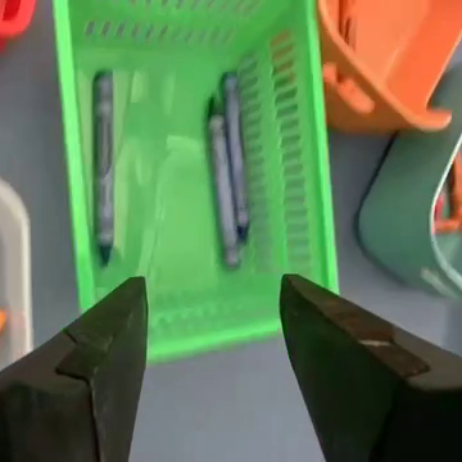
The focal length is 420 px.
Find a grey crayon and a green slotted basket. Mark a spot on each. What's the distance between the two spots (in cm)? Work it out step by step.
Grey crayon: at (104, 200), depth ≈ 19.8 cm
Green slotted basket: at (167, 42), depth ≈ 20.6 cm
Difference across the image ≈ 8.4 cm
Depth difference = 20.6 - 19.8 = 0.8 cm
Distance = √(difference across the image² + depth difference²) = √(8.4² + 0.8²) = 8.4 cm
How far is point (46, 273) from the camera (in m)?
0.195
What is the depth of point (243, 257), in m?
0.226
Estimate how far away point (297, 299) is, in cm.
9.2
